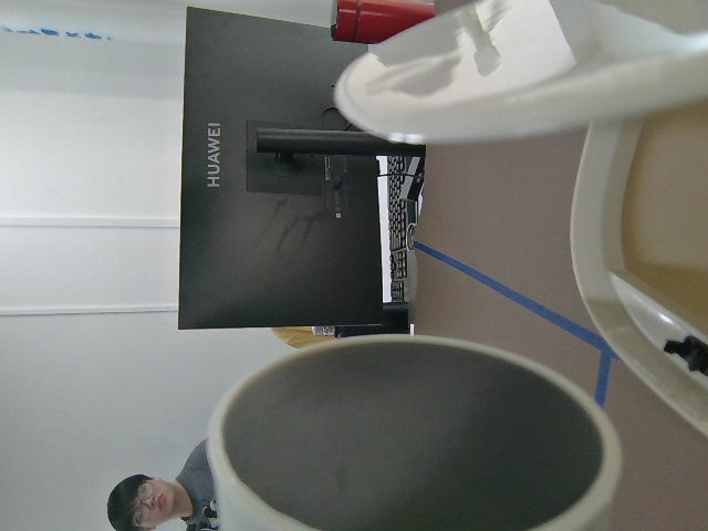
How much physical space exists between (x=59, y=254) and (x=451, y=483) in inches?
104.74

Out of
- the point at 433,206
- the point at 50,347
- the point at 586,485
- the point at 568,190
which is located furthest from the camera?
the point at 50,347

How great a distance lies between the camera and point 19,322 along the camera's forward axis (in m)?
2.393

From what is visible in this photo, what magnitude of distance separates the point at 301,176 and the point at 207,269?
0.688ft

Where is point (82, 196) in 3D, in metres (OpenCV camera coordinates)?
(-1.271, -0.315, 2.382)

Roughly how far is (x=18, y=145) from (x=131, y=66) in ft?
2.017

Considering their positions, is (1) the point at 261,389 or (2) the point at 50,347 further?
(2) the point at 50,347

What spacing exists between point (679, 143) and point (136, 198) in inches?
100.61

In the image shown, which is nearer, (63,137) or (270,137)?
(270,137)

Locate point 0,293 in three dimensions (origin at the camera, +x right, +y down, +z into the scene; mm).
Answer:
(-1639, 138, 2355)

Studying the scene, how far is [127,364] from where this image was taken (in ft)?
8.353

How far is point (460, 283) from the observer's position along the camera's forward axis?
2.020 ft

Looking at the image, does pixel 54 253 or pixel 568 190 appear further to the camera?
pixel 54 253

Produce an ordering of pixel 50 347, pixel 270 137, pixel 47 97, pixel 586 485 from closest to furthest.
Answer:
pixel 586 485
pixel 270 137
pixel 47 97
pixel 50 347

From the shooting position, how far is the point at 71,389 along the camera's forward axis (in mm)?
2496

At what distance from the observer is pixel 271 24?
0.879 m

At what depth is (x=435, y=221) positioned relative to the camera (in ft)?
2.263

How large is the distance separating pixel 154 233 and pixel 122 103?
61.7cm

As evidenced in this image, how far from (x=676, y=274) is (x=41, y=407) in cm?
290.4

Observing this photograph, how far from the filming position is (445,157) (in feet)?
2.150

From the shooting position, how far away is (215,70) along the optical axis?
0.829 meters

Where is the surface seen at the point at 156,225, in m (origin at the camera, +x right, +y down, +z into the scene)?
(-0.962, -0.187, 2.476)

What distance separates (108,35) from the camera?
1.993 meters
